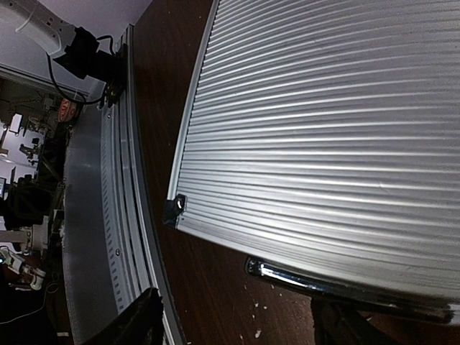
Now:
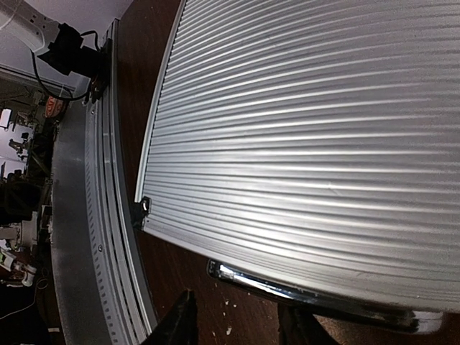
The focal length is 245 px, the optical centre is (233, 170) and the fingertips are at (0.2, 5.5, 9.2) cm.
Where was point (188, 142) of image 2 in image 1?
[228, 140]
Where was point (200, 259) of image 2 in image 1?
[231, 261]
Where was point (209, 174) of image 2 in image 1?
[251, 172]
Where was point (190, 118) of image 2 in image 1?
[230, 115]
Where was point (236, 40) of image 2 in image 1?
[276, 42]
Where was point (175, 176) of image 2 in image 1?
[213, 173]
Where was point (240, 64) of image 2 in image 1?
[282, 65]
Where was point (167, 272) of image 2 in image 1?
[191, 276]
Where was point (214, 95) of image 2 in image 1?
[256, 94]
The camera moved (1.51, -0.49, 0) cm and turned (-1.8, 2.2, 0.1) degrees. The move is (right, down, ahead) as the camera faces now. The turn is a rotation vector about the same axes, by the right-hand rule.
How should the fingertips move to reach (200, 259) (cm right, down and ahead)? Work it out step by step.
Same point in image 1: (231, 261)
Lens distortion: too large to triangulate
Depth ≈ 17.8 cm
Right of the camera ≈ -2.6 cm
Down from the camera ≈ 6.8 cm
From the fingertips = (right, down, depth) − fingertips = (-2.6, 6.8, 17.8) − (0.2, 5.5, 9.2) = (-2.8, 1.3, 8.6) cm
Would closing now pinch that exact spot? no
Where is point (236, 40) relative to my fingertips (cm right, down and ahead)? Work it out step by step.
Same point in image 1: (276, 42)
Lens distortion: too large to triangulate
Depth ≈ 10.2 cm
Right of the camera ≈ 0.1 cm
Down from the camera ≈ -6.0 cm
From the fingertips = (right, down, depth) − fingertips = (0.1, -6.0, 10.2) − (0.2, 5.5, 9.2) = (-0.1, -11.5, 1.0) cm
Would closing now pinch that exact spot? no
